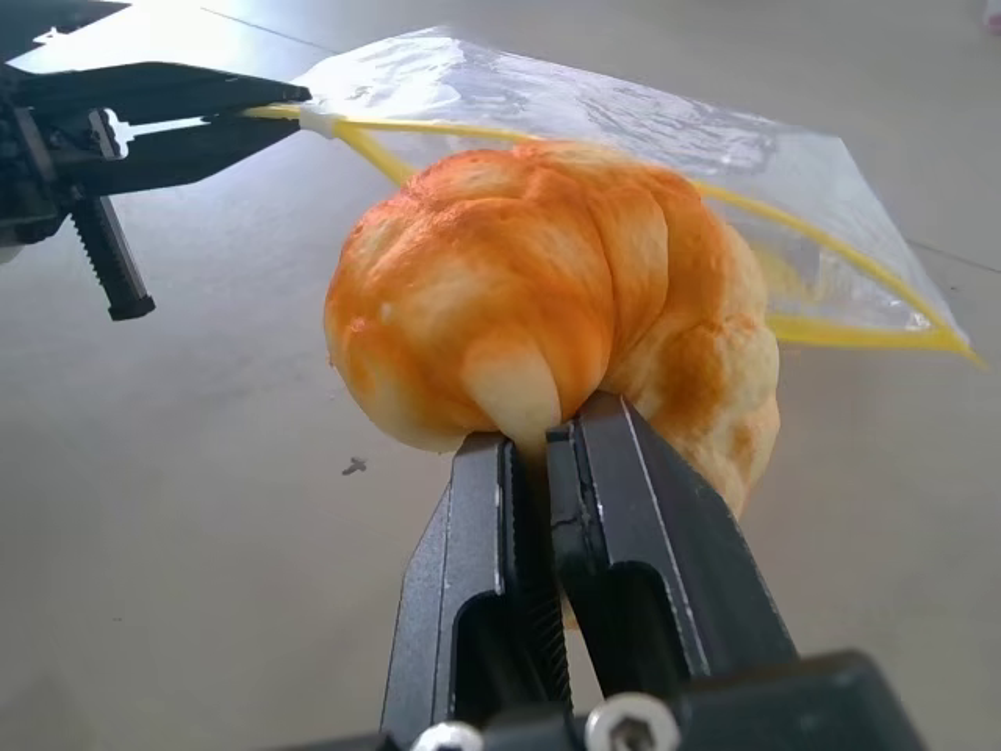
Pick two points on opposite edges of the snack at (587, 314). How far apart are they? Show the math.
True span ≈ 7.6 cm
Endpoints: (338, 262), (777, 354)
Apparent span = √((777 − 338)² + (354 − 262)²) = 449 px
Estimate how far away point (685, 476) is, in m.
0.069
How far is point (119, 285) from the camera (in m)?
0.237
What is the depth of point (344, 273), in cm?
9.3
